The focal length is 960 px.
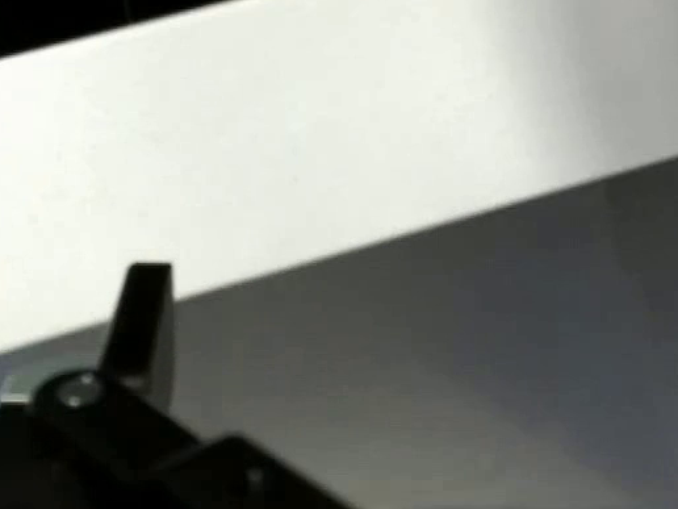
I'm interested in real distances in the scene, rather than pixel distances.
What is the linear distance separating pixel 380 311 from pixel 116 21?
27.96 inches

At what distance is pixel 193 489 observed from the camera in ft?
0.30

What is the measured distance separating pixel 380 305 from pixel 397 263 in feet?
0.07

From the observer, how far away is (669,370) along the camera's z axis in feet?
1.66

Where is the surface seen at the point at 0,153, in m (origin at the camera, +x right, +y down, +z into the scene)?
(-0.095, -0.028, 0.263)

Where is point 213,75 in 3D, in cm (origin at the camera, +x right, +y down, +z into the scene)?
(-3.6, -5.2, 27.5)

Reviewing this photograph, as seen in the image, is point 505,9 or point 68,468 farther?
point 505,9

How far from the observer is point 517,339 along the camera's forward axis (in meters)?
0.49

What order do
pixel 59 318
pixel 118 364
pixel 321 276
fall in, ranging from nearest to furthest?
pixel 118 364 < pixel 59 318 < pixel 321 276

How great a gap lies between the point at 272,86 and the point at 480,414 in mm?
259

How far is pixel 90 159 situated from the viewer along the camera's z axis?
269 mm

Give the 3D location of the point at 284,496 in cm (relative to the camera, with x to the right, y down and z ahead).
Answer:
(-0.5, 2.2, 9.1)

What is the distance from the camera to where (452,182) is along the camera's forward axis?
0.960ft

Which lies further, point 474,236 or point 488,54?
point 474,236

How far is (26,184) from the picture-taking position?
26.5cm

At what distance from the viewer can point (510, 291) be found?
19.11 inches

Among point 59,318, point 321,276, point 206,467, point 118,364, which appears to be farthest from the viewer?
point 321,276

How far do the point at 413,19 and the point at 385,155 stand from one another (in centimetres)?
4.2

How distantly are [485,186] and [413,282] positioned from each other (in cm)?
18.4

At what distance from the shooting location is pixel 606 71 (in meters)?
0.30

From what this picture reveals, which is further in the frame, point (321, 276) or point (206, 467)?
point (321, 276)

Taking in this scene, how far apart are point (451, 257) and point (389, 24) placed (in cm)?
20.9

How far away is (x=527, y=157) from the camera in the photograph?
298 mm
